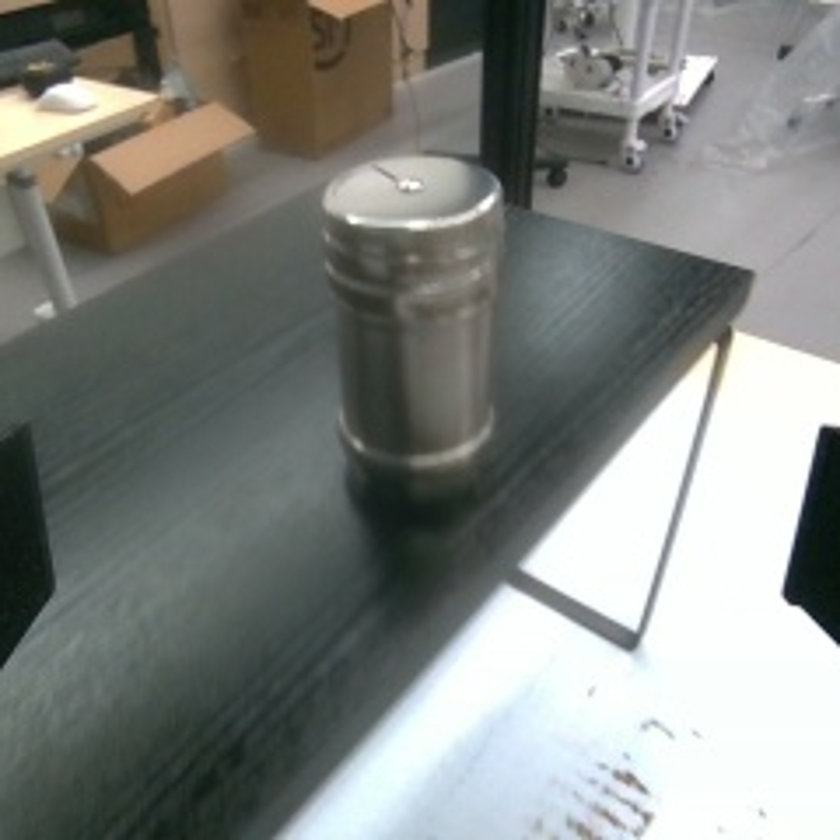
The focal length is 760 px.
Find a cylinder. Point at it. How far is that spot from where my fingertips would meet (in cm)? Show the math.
Where the fingertips would meet: at (405, 471), depth ≈ 11.4 cm
Cylinder: at (411, 330), depth ≈ 17.0 cm
Ahead = object depth − fingertip depth = 17.0 − 11.4 = 5.6 cm
Right of the fingertips ≈ 0.6 cm
Down from the fingertips ≈ -2.8 cm
Straight-line distance = √(ahead² + right² + down²) = √(5.6² + 0.6² + (-2.8)²) = 6.3 cm
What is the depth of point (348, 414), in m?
0.200
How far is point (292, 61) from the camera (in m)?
2.581
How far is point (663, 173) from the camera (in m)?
2.455
